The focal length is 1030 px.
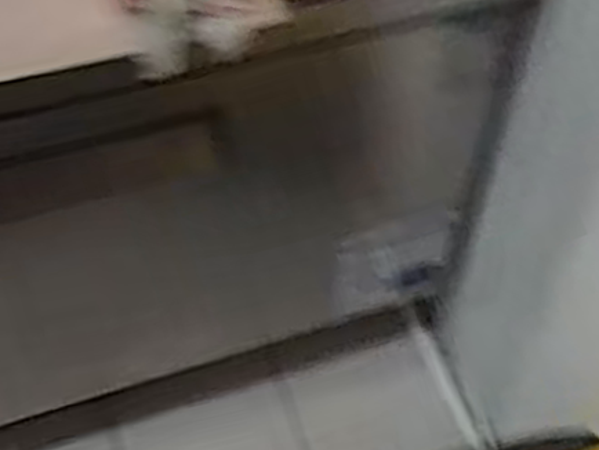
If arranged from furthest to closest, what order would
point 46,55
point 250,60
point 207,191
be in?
point 207,191, point 250,60, point 46,55

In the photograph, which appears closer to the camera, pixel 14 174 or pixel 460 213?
pixel 14 174

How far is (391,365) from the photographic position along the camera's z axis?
5.090ft

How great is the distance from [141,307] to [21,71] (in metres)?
0.443

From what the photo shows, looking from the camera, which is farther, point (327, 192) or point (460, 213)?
point (460, 213)

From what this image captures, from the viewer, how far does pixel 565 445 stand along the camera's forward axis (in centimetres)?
105.0

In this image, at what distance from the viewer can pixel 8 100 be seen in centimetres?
84.9

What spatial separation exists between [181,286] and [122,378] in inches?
6.94

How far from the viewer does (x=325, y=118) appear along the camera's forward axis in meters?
1.046

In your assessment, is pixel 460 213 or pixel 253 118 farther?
pixel 460 213

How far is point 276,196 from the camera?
1.144 meters

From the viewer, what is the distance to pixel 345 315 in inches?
54.64

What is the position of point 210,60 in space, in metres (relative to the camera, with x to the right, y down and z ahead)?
(-0.078, -0.145, 0.899)

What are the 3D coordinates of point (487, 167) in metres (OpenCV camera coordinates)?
(0.221, -0.068, 1.207)

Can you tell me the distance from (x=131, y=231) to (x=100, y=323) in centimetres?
16.4

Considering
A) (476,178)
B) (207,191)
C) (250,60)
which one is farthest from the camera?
(476,178)

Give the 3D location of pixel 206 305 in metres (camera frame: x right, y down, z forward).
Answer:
(-0.113, 0.097, 1.266)

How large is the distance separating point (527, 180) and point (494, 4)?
8.86 inches

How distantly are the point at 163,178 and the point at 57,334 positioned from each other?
27.1 centimetres

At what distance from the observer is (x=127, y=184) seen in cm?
101.6

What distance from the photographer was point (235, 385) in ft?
4.864

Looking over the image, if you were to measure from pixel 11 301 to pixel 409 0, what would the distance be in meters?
0.530

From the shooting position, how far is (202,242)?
1.160 metres
